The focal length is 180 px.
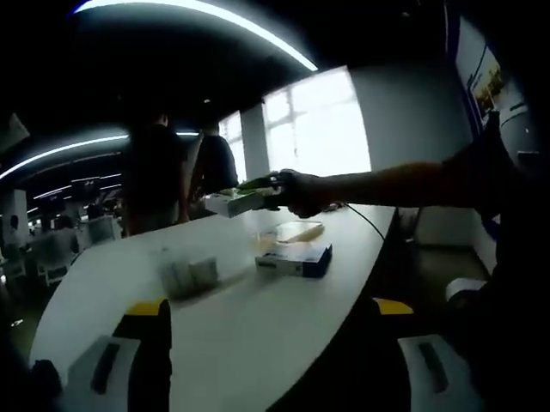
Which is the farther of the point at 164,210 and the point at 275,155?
the point at 275,155

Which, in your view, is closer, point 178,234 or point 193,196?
point 178,234

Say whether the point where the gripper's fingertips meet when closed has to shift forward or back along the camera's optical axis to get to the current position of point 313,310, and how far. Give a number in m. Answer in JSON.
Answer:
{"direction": "forward", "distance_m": 0.094}

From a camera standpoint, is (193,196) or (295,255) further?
(193,196)

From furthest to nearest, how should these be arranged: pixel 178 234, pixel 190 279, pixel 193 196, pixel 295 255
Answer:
pixel 193 196, pixel 178 234, pixel 295 255, pixel 190 279

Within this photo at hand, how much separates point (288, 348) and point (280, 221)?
0.691m

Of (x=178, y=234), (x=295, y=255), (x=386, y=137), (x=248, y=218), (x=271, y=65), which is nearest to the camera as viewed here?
(x=295, y=255)

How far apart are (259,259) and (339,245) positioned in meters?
0.215

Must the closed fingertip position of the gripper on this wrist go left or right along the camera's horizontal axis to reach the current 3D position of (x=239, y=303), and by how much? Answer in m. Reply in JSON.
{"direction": "left", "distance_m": 0.048}

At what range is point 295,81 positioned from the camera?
2.476m

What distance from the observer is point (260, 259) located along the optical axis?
35.1cm

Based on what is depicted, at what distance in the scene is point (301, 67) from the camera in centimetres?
234.3

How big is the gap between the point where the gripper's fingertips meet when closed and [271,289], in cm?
17.5

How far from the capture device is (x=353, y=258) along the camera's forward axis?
13.80 inches

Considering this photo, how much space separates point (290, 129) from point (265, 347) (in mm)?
3166

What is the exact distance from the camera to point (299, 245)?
1.291ft

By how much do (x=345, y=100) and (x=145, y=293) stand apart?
2893 millimetres

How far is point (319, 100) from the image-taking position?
2.360 metres

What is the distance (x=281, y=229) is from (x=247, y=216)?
19.43 inches

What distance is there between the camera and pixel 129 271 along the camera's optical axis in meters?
0.378

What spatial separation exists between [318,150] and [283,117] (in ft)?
3.107

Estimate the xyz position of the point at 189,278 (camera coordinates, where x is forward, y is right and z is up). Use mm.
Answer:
(276, -142, -105)

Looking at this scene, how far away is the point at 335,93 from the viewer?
2.144 metres

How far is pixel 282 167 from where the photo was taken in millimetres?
3163

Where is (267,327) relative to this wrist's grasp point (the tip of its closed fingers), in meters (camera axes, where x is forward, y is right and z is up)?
(0.072, -0.004, -0.086)

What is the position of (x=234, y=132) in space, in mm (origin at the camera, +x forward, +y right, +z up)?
(3758, -875, 1918)

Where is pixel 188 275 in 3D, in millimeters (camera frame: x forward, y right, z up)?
(274, -143, -99)
